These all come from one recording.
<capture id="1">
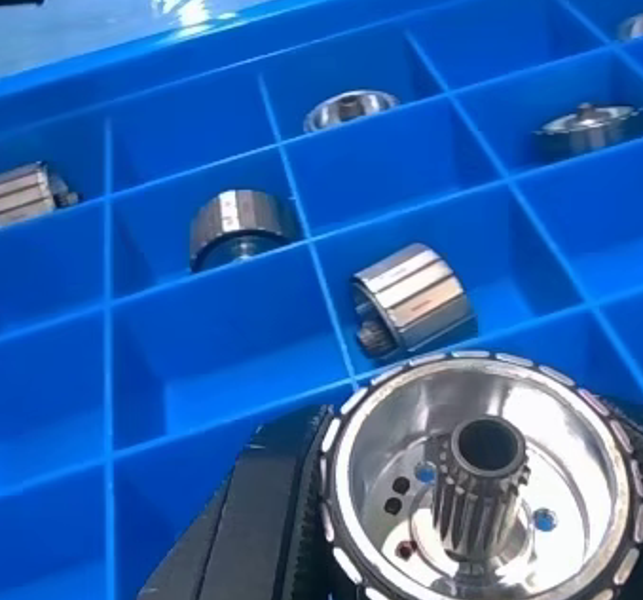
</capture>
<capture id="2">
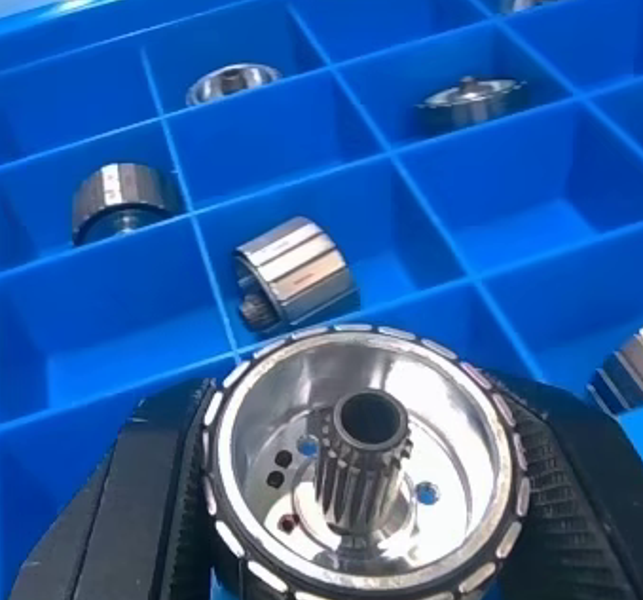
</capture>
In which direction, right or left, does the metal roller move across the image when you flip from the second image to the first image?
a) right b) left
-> a) right
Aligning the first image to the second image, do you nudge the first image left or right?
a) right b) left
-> b) left
